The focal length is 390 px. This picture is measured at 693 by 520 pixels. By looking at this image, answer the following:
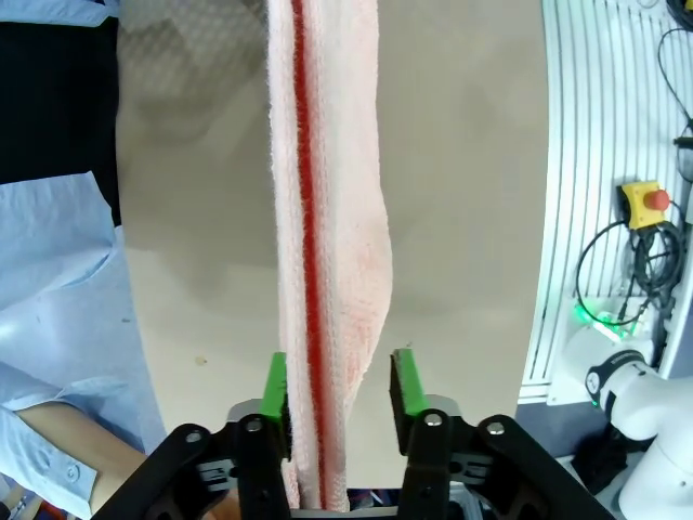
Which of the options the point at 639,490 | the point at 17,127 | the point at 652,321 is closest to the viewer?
the point at 17,127

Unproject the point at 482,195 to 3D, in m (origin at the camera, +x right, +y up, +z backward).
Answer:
(0.177, 0.091, -0.480)

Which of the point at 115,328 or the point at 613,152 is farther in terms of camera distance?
the point at 613,152

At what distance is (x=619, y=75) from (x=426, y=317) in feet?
1.929

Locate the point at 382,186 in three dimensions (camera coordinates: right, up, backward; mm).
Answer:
(47, 100, -485)

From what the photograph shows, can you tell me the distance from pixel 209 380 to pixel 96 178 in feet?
1.137

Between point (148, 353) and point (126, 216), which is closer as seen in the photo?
point (126, 216)

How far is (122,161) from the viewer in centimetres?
48.6

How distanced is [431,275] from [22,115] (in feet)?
1.801

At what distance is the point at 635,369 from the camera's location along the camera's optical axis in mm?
503

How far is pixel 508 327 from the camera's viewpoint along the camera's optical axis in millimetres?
529

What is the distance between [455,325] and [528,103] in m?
0.319

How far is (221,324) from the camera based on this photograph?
54.6 centimetres

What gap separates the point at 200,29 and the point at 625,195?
745 mm

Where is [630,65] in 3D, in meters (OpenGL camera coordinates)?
(0.544, 0.383, -0.534)

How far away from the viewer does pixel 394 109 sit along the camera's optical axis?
45.6cm

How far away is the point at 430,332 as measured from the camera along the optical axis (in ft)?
1.756

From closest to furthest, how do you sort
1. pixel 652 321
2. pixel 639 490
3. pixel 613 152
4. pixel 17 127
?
1. pixel 17 127
2. pixel 639 490
3. pixel 613 152
4. pixel 652 321

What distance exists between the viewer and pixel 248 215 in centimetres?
50.1

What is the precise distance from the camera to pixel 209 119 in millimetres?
468

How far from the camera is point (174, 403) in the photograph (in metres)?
0.591

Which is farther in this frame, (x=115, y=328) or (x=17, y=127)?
(x=115, y=328)

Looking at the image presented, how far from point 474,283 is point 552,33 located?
0.471m
